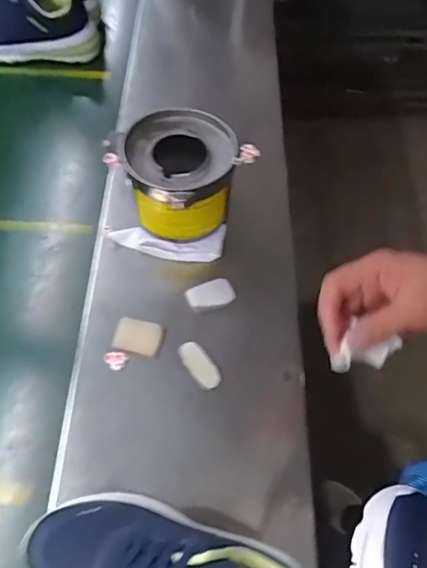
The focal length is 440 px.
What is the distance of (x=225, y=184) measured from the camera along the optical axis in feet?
1.769

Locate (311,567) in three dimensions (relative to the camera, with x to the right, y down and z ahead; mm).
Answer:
(91, 263, 412)

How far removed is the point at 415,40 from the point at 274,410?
1610 mm

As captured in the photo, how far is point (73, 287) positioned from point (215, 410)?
0.323 metres

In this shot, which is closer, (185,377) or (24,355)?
(185,377)

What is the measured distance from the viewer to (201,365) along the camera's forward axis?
0.524m

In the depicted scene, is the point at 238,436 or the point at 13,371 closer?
the point at 238,436

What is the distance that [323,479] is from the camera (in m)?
1.108

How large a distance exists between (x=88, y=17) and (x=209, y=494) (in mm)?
797

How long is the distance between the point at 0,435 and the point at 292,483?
47.6 cm

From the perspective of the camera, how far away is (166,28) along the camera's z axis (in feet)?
3.513

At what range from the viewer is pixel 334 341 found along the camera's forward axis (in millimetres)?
323

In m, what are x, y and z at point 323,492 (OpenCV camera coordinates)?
(0.273, 0.517, 1.102)

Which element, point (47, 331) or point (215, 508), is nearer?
point (215, 508)

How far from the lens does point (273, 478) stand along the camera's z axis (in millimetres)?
472

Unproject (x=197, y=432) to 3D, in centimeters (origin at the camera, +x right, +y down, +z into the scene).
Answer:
(-1.8, 16.6, 49.9)

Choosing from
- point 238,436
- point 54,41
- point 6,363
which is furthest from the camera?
point 54,41

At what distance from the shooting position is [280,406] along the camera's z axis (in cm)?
51.0

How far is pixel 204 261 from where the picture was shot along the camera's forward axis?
59.4 centimetres

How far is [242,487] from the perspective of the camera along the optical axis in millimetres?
469

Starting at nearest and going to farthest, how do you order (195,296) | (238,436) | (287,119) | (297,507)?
(297,507) < (238,436) < (195,296) < (287,119)

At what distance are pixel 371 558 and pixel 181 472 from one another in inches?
9.49

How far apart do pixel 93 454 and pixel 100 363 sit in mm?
99
